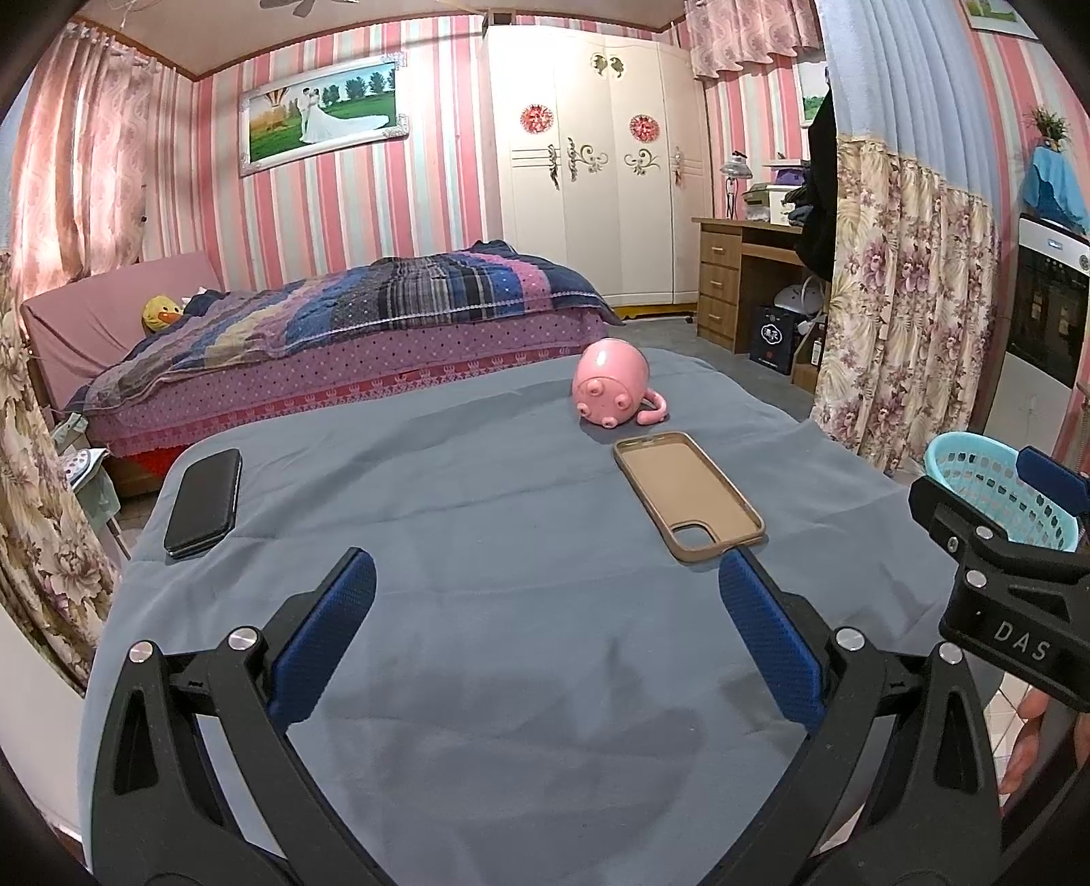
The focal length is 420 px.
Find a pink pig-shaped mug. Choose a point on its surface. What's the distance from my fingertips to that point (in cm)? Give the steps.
Where the fingertips would meet: at (543, 544), depth ≈ 13.1 cm
Pink pig-shaped mug: at (610, 386), depth ≈ 39.8 cm
Forward = object depth - fingertip depth = 39.8 - 13.1 = 26.7 cm
Right of the fingertips ≈ 6.3 cm
Down from the fingertips ≈ -8.1 cm
Straight-line distance = sqrt(forward^2 + right^2 + down^2) = sqrt(26.7^2 + 6.3^2 + (-8.1)^2) = 28.6 cm
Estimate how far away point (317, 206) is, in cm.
243.9
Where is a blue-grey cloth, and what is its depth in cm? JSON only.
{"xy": [477, 518], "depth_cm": 30.8}
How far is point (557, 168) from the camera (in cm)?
227.7
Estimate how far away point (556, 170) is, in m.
2.278
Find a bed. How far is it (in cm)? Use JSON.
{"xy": [328, 321], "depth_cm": 113.4}
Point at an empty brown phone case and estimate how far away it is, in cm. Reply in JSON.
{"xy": [689, 495], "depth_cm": 31.5}
